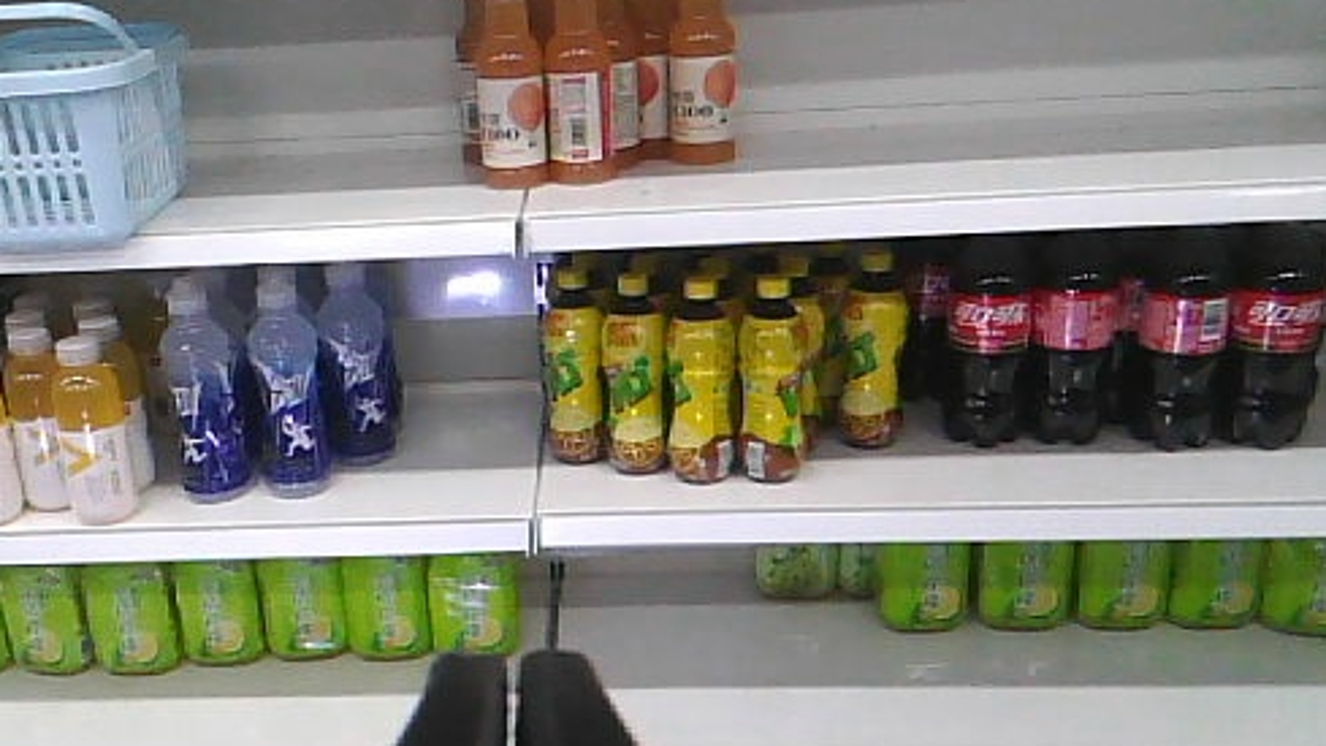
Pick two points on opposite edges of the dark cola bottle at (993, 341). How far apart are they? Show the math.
True size ≈ 6.6 cm
Endpoints: (947, 339), (1025, 343)
Apparent size = √((1025 − 947)² + (343 − 339)²) = 78 px
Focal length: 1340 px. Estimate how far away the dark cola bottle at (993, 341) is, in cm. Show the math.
Depth = focal length × true size / apparent size = 1340 × 6.6 / 78 = 113.4 cm
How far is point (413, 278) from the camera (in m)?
1.588
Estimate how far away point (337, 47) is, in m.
1.486
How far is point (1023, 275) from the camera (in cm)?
117.3
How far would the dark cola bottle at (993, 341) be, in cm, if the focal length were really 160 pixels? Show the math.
Depth = focal length × true size / apparent size = 160 × 6.6 / 78 = 13.5 cm
